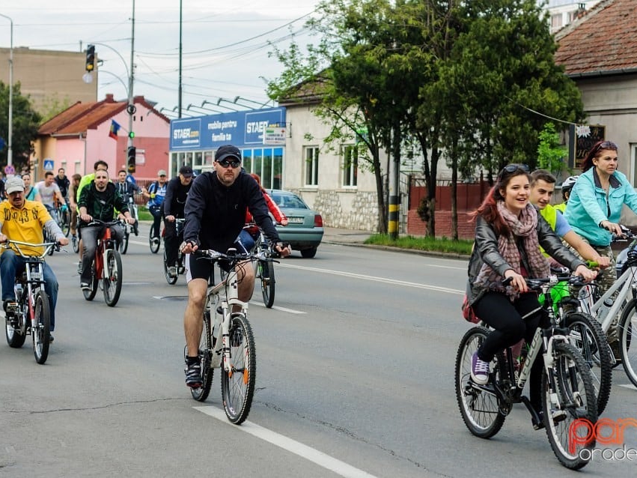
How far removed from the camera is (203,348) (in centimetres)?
753

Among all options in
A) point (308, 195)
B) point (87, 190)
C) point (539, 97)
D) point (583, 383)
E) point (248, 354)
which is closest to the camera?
point (583, 383)

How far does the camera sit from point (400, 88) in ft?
97.7

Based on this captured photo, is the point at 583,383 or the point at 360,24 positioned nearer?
the point at 583,383

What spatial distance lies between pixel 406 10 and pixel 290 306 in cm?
1709

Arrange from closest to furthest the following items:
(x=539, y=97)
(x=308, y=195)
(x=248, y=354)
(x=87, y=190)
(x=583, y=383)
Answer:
(x=583, y=383), (x=248, y=354), (x=87, y=190), (x=539, y=97), (x=308, y=195)

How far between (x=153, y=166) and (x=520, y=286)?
245 feet

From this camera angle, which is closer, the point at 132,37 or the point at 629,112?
the point at 629,112

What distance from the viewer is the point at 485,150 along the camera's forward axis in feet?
90.6

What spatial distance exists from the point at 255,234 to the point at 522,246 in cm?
867

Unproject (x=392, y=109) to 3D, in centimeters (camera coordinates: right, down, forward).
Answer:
(210, -368, 3010)

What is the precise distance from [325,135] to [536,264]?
3551 cm

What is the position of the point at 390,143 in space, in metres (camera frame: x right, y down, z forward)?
(2.11, -2.81, 31.21)

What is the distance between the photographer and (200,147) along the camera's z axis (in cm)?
5487

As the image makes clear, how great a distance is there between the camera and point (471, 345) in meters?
6.62

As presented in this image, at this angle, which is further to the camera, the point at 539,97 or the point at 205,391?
the point at 539,97

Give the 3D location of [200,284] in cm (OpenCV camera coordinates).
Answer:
(-81, 31, 735)

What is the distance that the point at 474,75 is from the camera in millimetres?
26790

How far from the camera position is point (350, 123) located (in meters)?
32.8

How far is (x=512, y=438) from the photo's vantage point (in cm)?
651

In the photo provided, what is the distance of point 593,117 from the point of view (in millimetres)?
29253

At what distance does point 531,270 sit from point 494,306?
39cm

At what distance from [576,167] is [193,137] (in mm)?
32406
